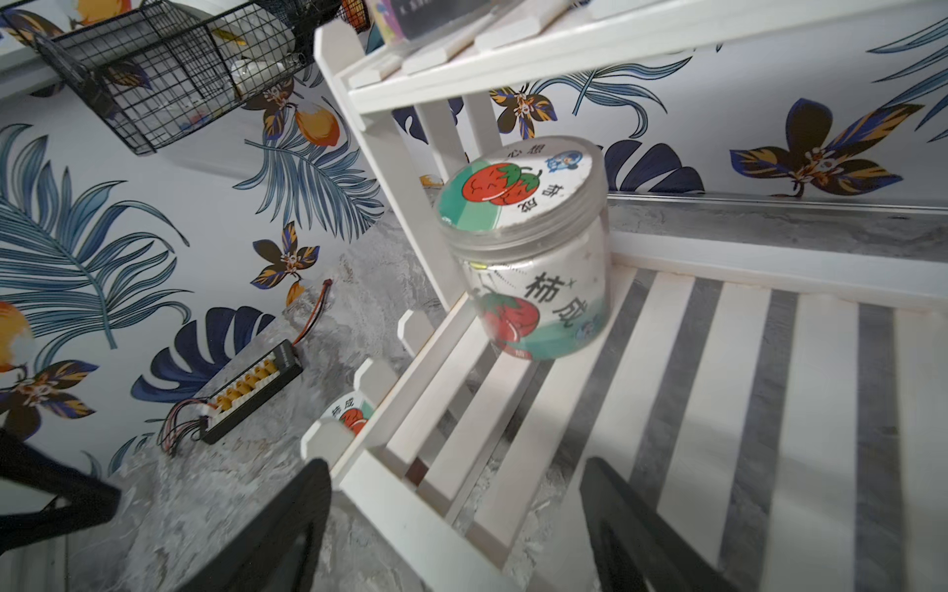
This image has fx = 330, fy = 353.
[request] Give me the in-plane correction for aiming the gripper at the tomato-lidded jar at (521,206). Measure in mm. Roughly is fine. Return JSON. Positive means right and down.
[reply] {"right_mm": 26, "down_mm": -54}
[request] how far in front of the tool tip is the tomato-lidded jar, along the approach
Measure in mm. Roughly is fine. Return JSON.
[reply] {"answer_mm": 82}
